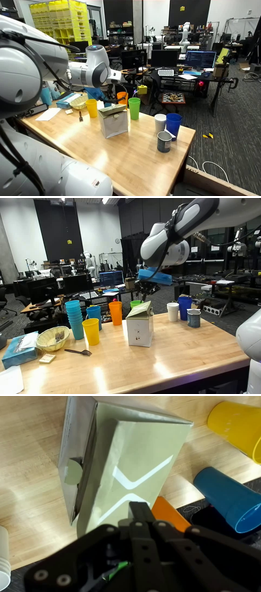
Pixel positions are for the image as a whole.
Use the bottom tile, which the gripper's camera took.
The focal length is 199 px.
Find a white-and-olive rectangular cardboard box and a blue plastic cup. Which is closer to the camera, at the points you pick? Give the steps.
White-and-olive rectangular cardboard box: at (141, 450), depth ≈ 19.7 cm
Blue plastic cup: at (231, 498), depth ≈ 41.5 cm
Comparison: 19.7 < 41.5
Closer to the camera: white-and-olive rectangular cardboard box
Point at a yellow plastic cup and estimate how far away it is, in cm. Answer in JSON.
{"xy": [239, 429], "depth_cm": 33.7}
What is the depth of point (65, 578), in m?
0.085
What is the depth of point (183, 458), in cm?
45.9
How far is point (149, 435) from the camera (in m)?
0.192
